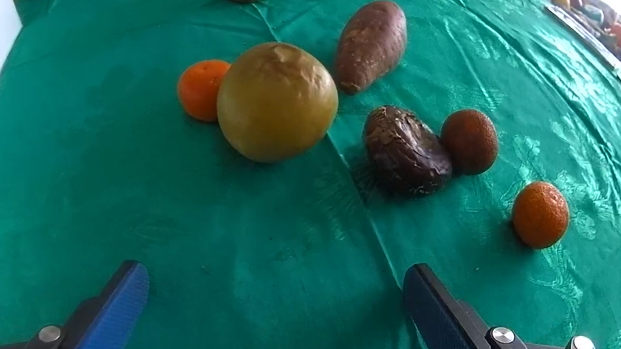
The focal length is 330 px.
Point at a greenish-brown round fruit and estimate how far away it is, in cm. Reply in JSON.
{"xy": [277, 99], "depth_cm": 12.1}
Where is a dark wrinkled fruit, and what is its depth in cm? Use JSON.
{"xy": [409, 159], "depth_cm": 12.2}
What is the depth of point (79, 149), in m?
0.155
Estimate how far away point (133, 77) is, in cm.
19.1
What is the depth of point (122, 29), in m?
0.235
